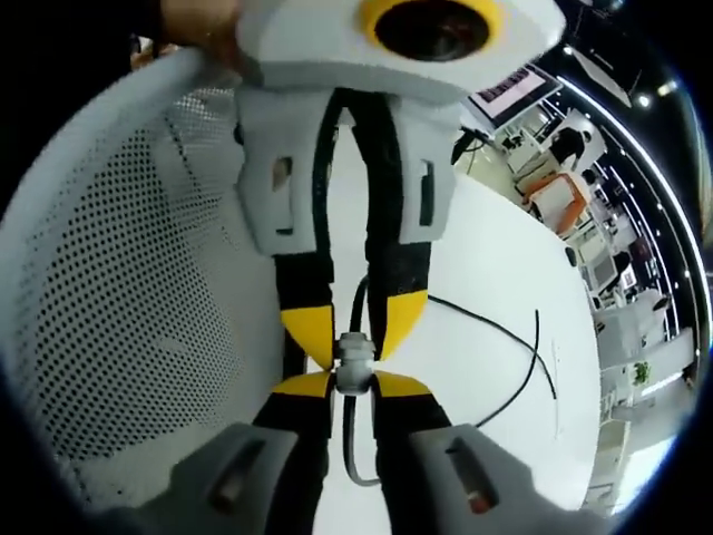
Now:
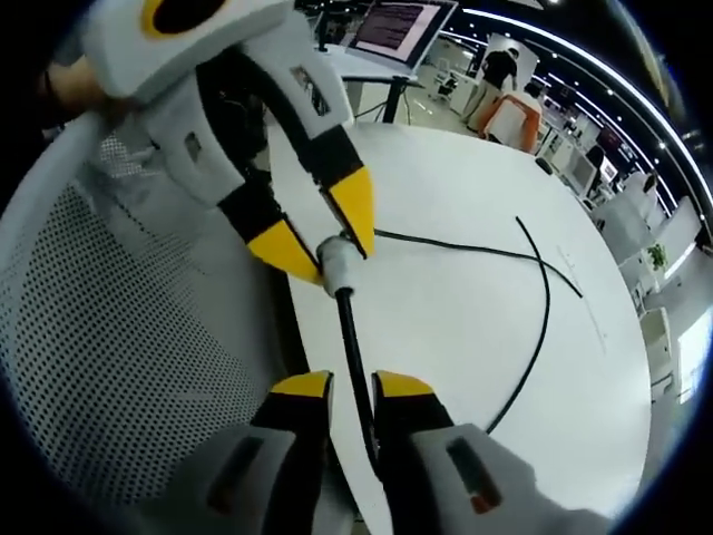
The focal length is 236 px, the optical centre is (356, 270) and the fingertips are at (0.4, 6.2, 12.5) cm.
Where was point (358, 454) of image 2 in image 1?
[338, 463]
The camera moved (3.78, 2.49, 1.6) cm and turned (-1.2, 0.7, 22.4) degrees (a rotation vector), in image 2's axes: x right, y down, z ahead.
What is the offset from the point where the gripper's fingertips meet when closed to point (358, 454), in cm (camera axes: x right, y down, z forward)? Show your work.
Match in image 1: (338, 463)
Lens distortion: too large to triangulate
Depth ≈ 16.5 cm
Right of the camera ≈ 0.1 cm
Down from the camera ≈ 16.6 cm
Offset = (right, down, depth) - fingertips = (0.1, 16.6, 16.5) - (0.4, 6.2, 12.5) = (-0.3, 10.4, 4.0) cm
Between the fingers? no
